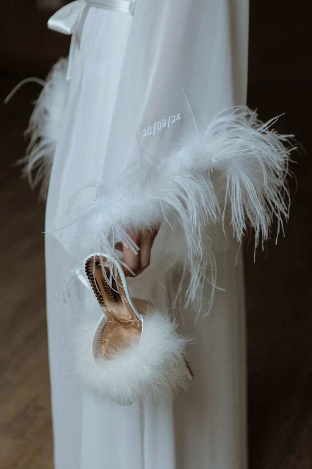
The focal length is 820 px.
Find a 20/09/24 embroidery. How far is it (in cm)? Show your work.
Location: (161, 125)
Endpoints: (143, 134), (180, 115)
Size in pixels = √((180 − 143)² + (134 − 115)²) = 42 px
Actual size ≈ 6.0 cm
Depth = focal length × actual size / size in pixels = 820 × 6.0 / 42 = 117.1 cm
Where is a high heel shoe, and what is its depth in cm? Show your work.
Location: (127, 343)
Endpoints: (89, 255), (152, 399)
Size in pixels = √((152 − 89)² + (399 − 255)²) = 157 px
Actual size ≈ 22.4 cm
Depth = focal length × actual size / size in pixels = 820 × 22.4 / 157 = 117.0 cm
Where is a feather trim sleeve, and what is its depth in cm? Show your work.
Location: (197, 190)
Endpoints: (73, 241), (292, 149)
Size in pixels = √((292 − 73)² + (241 − 149)²) = 238 px
Actual size ≈ 34.0 cm
Depth = focal length × actual size / size in pixels = 820 × 34.0 / 238 = 117.1 cm
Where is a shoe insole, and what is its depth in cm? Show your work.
Location: (112, 308)
Endpoints: (96, 256), (124, 348)
Size in pixels = √((124 − 96)² + (348 − 256)²) = 96 px
Actual size ≈ 13.9 cm
Depth = focal length × actual size / size in pixels = 820 × 13.9 / 96 = 118.7 cm
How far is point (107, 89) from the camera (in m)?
1.303
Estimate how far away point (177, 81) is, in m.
1.177
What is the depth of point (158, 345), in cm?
116.3
